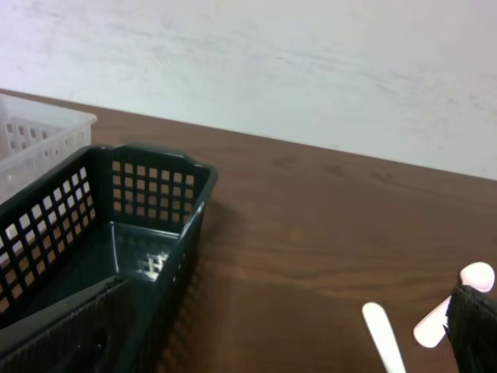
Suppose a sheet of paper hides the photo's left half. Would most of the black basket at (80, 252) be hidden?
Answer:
yes
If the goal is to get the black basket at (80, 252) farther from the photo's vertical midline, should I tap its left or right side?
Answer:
right
